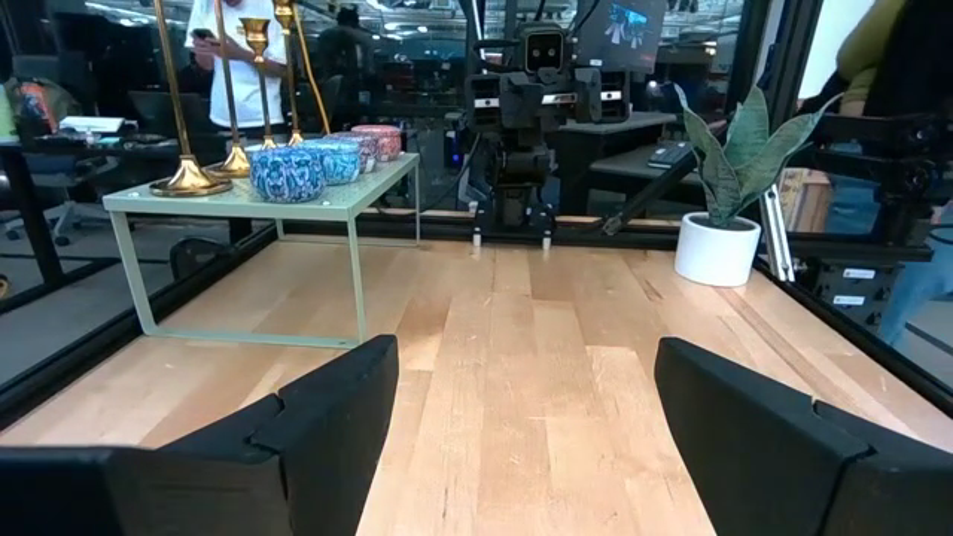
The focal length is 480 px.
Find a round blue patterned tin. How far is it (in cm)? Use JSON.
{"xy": [286, 166], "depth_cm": 40.3}
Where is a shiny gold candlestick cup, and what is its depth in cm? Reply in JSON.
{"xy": [256, 24], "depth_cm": 52.8}
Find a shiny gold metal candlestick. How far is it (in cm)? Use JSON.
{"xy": [189, 183], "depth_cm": 42.5}
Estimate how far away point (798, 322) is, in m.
0.532
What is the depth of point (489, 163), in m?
0.713
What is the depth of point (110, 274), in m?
2.662
